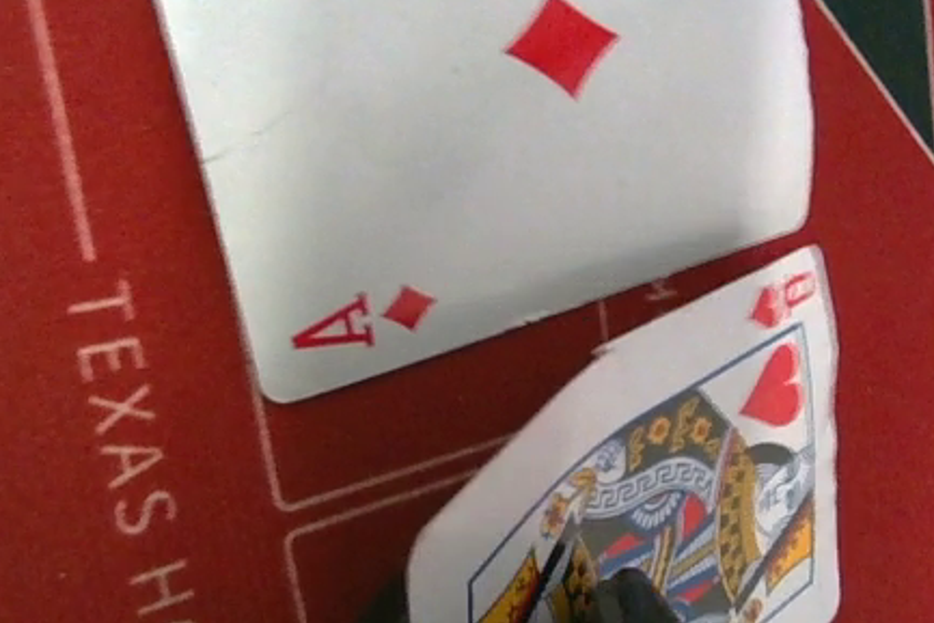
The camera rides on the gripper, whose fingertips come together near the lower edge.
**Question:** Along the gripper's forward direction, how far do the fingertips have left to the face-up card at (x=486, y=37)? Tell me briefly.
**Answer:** Roughly 0.032 m.

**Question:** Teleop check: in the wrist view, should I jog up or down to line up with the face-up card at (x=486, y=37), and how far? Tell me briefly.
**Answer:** Should be 0.056 m up.

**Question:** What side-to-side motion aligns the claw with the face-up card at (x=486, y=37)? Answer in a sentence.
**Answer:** I'd say 0.005 m to the left.

